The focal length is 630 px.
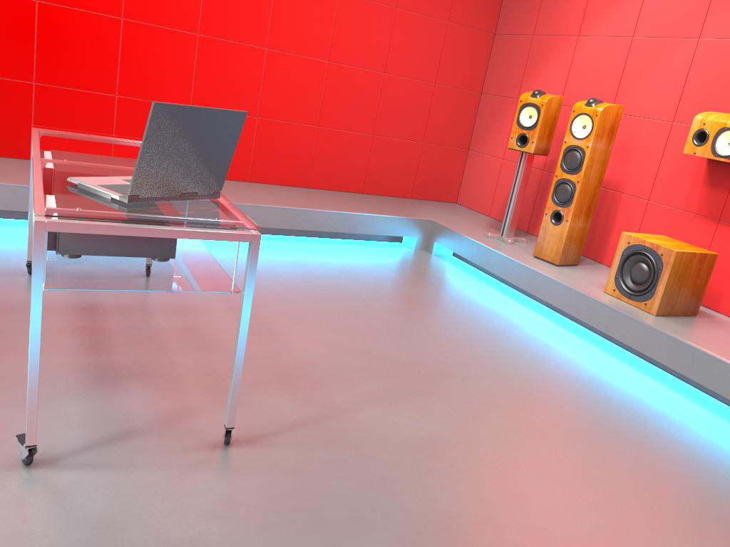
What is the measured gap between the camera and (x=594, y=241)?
4.45m

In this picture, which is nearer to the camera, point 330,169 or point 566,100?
point 566,100

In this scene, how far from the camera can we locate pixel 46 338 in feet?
7.77

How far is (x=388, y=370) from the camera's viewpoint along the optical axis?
8.73 ft

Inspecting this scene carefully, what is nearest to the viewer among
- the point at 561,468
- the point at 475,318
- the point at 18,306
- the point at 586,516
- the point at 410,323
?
the point at 586,516

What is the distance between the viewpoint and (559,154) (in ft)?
15.6

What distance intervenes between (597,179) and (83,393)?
3213mm

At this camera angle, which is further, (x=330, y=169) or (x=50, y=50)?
(x=330, y=169)

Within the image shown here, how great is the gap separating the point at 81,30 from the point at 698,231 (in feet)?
13.3

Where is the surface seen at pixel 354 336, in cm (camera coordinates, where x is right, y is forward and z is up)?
(-5, 295, -29)

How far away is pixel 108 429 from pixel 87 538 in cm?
47

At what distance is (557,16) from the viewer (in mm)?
4819

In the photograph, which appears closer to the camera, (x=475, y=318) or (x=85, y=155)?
(x=85, y=155)

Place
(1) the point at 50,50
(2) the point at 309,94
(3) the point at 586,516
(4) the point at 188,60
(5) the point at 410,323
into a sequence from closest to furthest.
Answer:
(3) the point at 586,516 < (5) the point at 410,323 < (1) the point at 50,50 < (4) the point at 188,60 < (2) the point at 309,94

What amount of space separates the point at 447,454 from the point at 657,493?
71cm

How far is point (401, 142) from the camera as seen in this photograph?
540 cm

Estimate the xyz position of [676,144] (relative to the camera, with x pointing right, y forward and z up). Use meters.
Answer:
(1.93, 3.91, 0.80)

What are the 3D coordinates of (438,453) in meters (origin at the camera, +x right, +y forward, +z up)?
(0.24, 2.10, -0.60)

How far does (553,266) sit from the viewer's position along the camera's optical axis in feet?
13.2

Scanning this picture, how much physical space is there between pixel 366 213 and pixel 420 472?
9.23ft

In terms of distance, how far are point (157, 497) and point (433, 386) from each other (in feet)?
4.13

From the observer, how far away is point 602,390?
9.42 feet

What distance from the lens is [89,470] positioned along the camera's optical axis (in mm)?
1695
